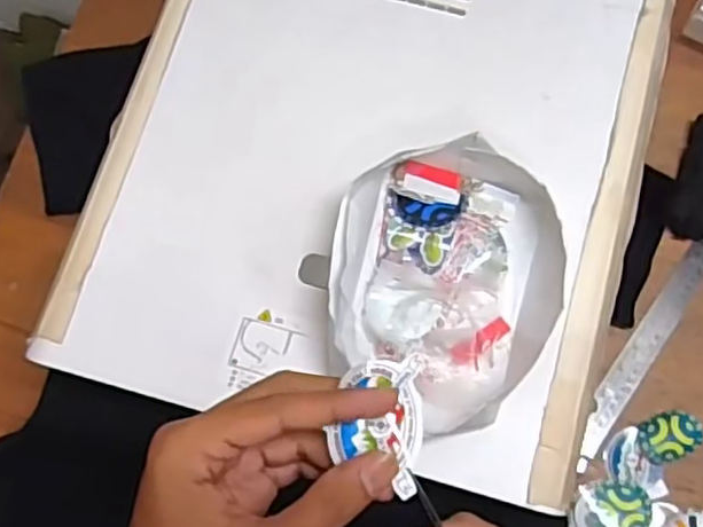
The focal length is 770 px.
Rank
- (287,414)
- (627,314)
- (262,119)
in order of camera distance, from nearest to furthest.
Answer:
(287,414) → (262,119) → (627,314)

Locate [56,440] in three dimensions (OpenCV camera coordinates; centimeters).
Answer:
(-24.1, 14.5, 62.9)

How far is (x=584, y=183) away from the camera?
1.892 ft

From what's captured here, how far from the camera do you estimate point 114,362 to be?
557 millimetres

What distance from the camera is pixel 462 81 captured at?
1.981ft

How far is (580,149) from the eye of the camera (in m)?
0.585

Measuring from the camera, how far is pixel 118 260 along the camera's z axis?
22.58 inches

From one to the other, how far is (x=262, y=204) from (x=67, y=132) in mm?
311

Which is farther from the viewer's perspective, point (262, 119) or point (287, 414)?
point (262, 119)

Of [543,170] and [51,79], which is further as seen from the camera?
[51,79]

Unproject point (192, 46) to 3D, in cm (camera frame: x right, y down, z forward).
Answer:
(-12.7, -17.3, 61.0)

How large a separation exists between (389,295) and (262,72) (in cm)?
20.5

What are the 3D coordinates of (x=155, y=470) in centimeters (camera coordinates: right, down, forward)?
(-7.9, 8.3, 30.9)

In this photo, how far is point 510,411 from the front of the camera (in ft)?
1.773

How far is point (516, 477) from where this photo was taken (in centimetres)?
52.7

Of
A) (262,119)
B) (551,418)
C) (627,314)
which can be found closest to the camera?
(551,418)

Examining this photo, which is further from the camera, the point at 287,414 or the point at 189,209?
the point at 189,209

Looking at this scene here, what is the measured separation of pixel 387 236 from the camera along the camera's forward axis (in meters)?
0.558

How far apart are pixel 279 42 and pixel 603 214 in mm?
284

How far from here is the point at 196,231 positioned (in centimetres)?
57.5

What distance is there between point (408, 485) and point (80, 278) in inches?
13.57

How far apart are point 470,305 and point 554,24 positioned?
0.806 ft

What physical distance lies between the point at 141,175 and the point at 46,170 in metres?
0.231
